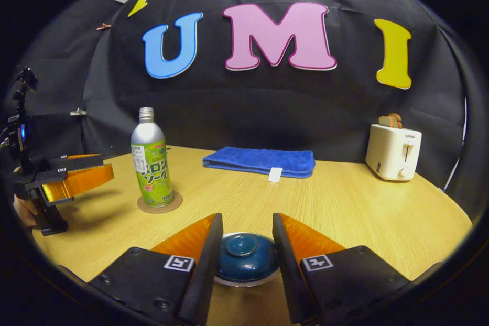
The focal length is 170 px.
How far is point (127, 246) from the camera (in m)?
0.16
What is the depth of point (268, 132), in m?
0.65
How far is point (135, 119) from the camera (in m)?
0.81
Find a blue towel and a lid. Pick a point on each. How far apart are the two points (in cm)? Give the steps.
Blue towel: at (238, 159), depth ≈ 58.3 cm
Lid: at (247, 253), depth ≈ 9.6 cm
Gap in the image plane ≈ 4.4 cm
Depth gap = 58.3 - 9.6 = 48.7 cm
Total distance = sqrt(gap in the image plane^2 + depth gap^2) = sqrt(4.4^2 + 48.7^2) = 48.9 cm
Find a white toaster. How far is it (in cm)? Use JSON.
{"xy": [387, 136], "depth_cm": 37.3}
